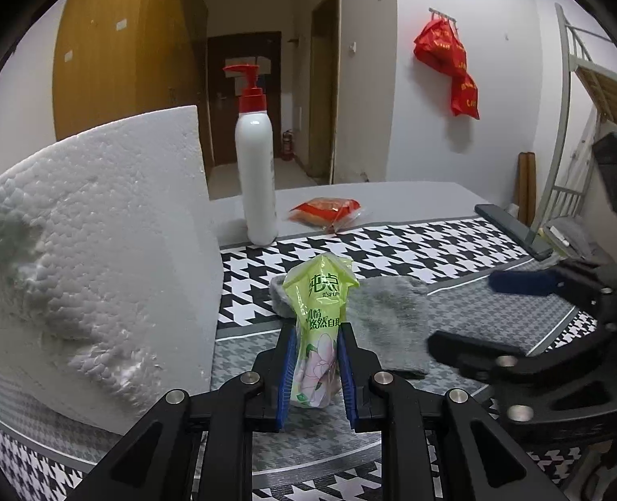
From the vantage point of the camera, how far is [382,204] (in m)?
0.38

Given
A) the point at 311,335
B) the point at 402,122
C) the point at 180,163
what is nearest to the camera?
the point at 311,335

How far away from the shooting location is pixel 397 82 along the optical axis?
0.99m

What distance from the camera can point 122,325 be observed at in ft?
0.21

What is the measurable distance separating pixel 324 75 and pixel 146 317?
9.119ft

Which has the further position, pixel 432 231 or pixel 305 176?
pixel 305 176

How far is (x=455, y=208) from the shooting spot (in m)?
0.38

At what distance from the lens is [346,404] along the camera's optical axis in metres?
0.07

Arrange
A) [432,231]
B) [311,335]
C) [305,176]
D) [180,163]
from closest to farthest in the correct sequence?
[311,335] < [180,163] < [432,231] < [305,176]

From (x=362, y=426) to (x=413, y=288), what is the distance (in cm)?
12.3

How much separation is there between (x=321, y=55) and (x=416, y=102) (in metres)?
1.61

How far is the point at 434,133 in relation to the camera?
3.891ft

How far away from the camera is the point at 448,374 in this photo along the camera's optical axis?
0.14 metres

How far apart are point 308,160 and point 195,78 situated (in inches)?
66.15

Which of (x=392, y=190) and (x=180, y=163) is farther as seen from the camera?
(x=392, y=190)

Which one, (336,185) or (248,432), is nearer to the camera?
(248,432)

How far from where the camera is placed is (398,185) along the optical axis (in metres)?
0.46

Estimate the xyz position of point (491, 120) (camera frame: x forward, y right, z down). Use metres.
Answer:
(1.182, 1.226, -0.914)

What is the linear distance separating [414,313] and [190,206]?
16.7 cm

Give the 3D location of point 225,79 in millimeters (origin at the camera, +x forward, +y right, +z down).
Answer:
(2754, -1171, -2418)

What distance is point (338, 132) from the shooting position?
181.4cm

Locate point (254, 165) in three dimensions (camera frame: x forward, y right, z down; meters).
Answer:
(0.228, -0.052, -0.083)

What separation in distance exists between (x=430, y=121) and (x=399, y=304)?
4.526 ft
